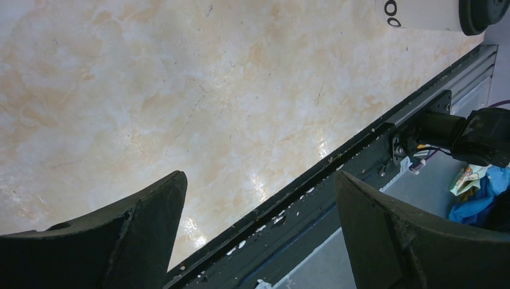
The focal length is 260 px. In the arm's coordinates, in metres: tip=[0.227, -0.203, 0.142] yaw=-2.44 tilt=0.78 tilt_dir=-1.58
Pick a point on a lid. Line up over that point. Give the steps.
Lid: pixel (480, 12)
Going straight down, the gripper lands at: (187, 130)
Offset right in the picture: about 0.269 m
Offset up in the picture: about 0.112 m
Picture right, in the arm's axes = (cos(yaw), sin(yaw)) = (cos(-2.44), sin(-2.44)) = (-0.764, -0.645)
Picture up, in the arm's axes = (-sin(yaw), cos(yaw)) = (0.645, -0.764)
Move = offset right * picture right + offset up * picture up = 0.269 * (-0.764, -0.645) + 0.112 * (0.645, -0.764) = (-0.133, -0.259) m
Goal = tip + move = (0.227, -0.203) + (-0.133, -0.259) = (0.094, -0.462) m
Length of the move = sqrt((-0.133)^2 + (-0.259)^2) = 0.291 m
Lined up already (within 0.02 m)? 0.291 >= 0.02, so no
